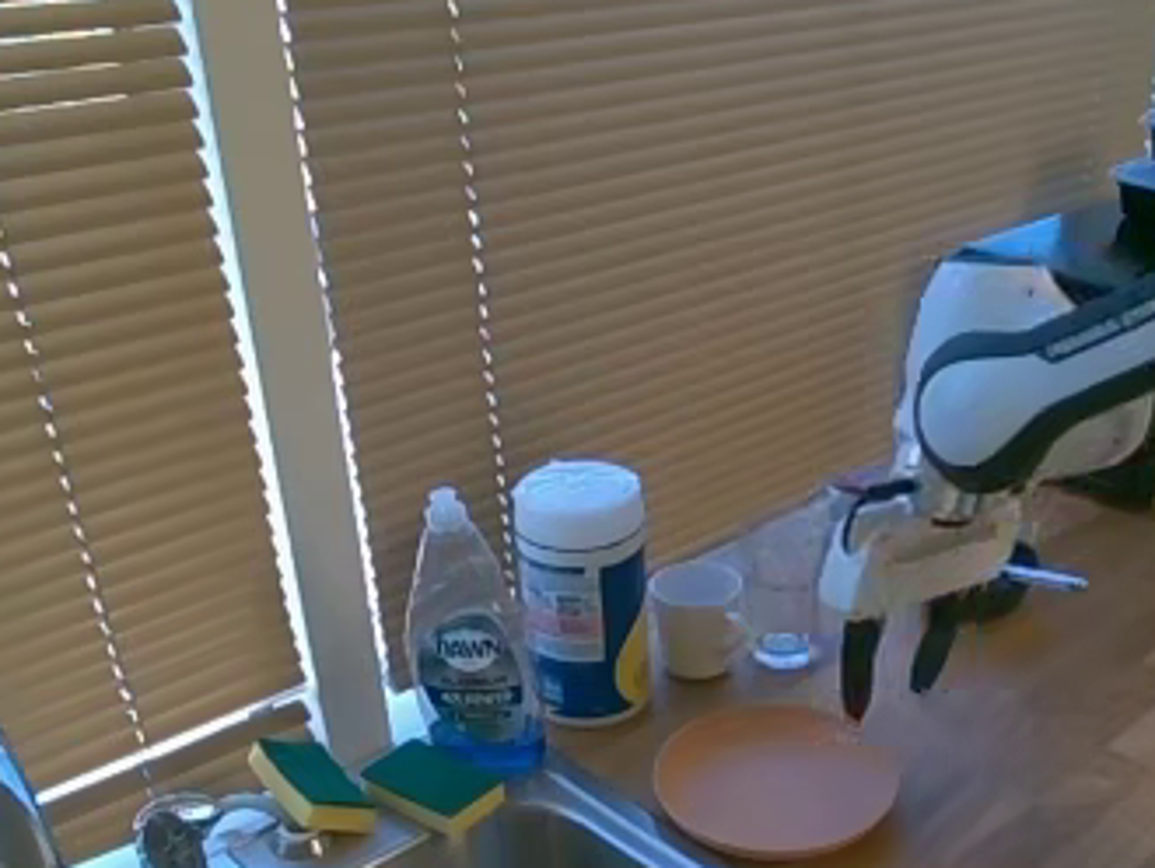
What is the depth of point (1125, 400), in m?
0.79
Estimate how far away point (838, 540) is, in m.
0.98
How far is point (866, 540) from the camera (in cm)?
96.7
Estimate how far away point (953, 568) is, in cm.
105.5
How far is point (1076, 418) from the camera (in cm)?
81.2
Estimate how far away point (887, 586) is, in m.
1.00
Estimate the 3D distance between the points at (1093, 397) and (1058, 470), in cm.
8.7
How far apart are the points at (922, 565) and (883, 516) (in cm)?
6.5
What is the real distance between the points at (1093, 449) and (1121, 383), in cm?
10.4
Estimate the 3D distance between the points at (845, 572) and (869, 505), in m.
0.05
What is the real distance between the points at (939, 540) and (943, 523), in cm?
2.5
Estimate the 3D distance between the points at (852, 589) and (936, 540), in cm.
9.1
